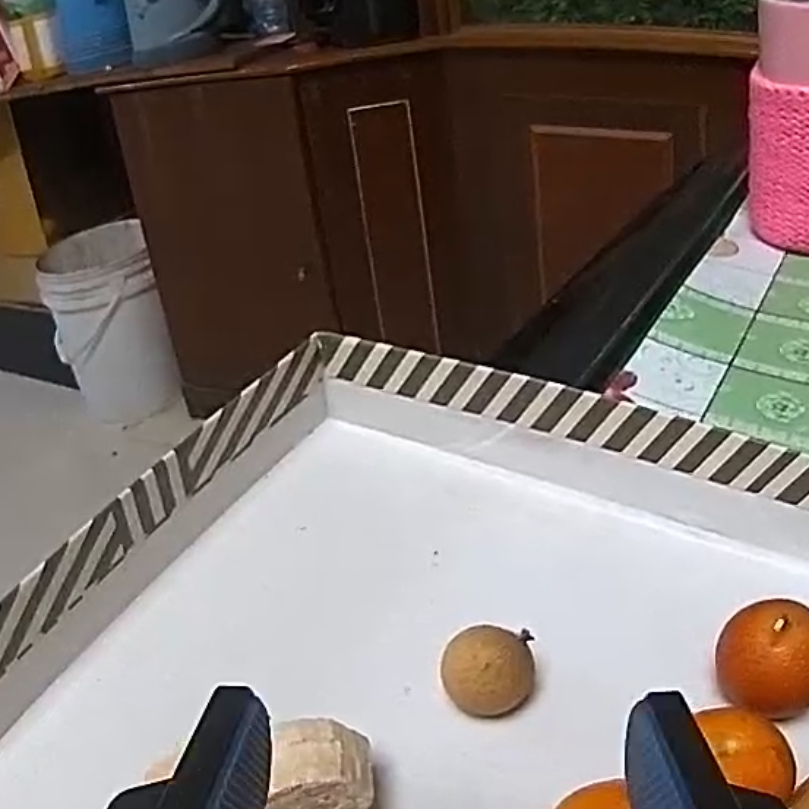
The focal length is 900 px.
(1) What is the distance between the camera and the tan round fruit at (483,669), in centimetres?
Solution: 22.3
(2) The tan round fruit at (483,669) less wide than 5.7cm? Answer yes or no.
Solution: Yes
